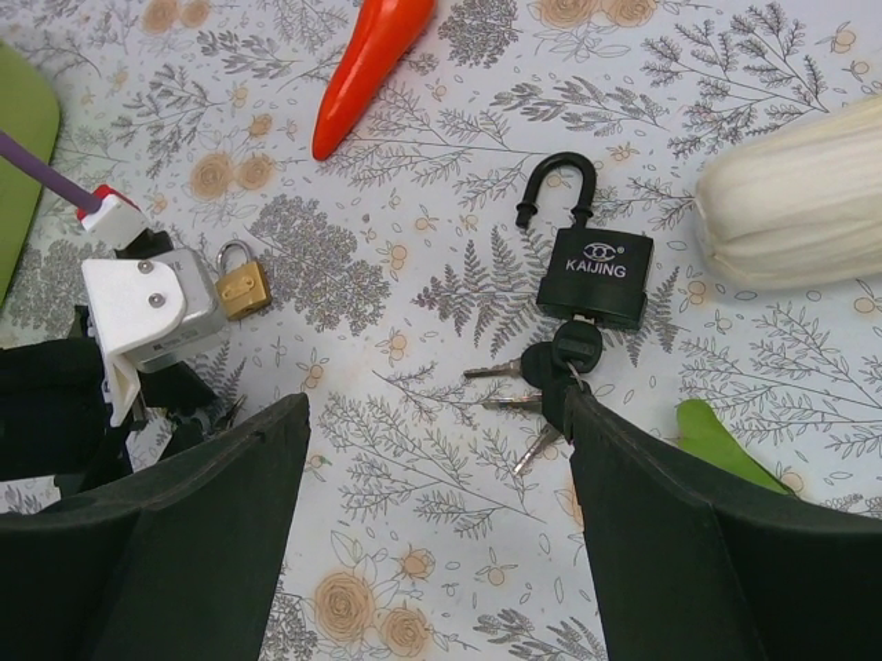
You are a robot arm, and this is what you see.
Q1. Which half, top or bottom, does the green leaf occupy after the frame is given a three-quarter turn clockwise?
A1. top

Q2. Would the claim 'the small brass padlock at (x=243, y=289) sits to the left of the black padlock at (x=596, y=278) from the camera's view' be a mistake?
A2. no

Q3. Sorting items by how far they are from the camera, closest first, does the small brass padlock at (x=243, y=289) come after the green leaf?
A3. yes

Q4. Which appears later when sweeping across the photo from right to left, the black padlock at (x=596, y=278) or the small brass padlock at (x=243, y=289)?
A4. the small brass padlock

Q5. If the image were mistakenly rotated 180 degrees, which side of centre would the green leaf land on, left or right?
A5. left

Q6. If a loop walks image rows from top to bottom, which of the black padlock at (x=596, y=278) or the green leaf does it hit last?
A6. the green leaf

